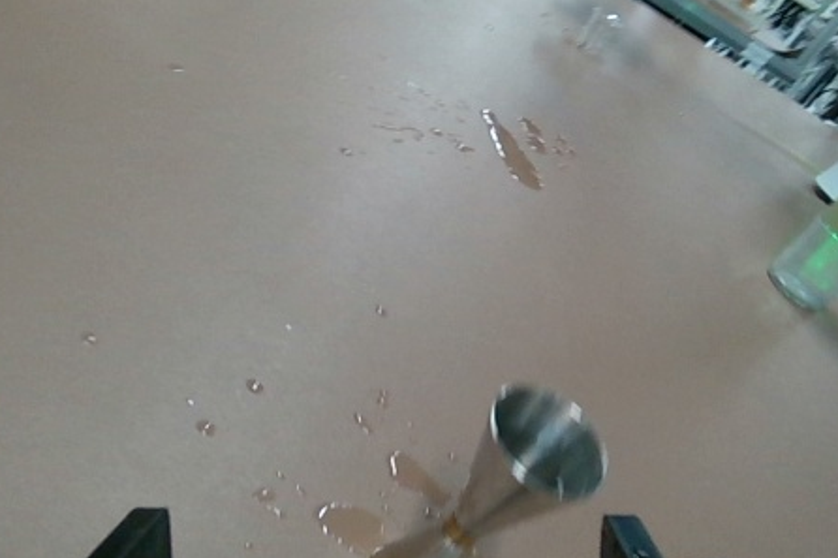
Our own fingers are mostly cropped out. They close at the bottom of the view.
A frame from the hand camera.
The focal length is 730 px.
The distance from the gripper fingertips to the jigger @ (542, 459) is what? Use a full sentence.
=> From the fingertips, the distance to the jigger comes to 11.2 centimetres.
